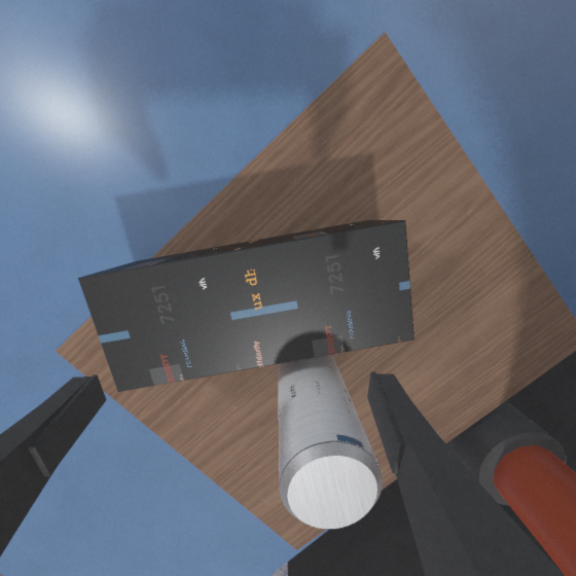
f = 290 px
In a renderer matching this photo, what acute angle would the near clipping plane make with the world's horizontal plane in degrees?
13

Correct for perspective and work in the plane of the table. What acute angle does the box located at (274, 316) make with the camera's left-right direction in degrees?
10

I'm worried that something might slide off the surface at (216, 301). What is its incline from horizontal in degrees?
0

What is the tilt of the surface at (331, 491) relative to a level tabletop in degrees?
0

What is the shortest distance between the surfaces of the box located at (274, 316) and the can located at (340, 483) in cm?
1.7

